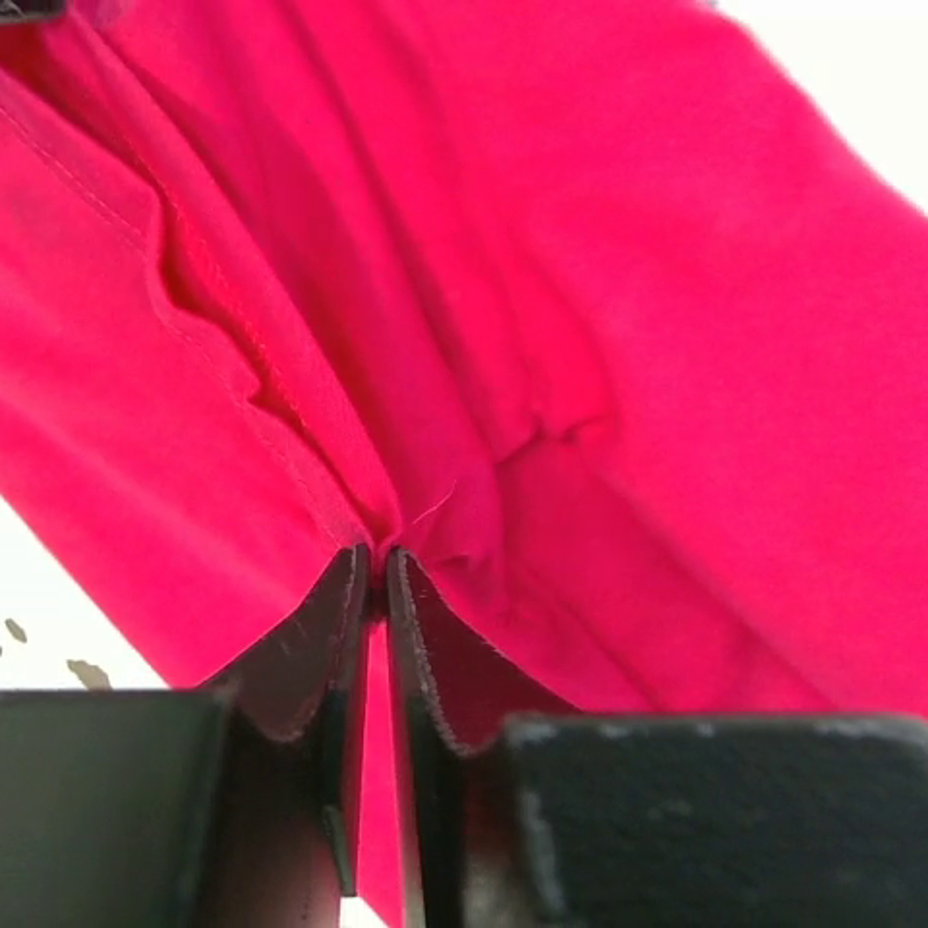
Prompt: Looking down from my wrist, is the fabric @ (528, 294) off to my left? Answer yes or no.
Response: No.

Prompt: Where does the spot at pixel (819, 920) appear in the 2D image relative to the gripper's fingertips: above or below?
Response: Below.

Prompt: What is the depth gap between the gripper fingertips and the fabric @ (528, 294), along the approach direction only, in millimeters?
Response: 57 millimeters.

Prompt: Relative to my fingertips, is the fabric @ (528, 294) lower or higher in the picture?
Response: Higher.

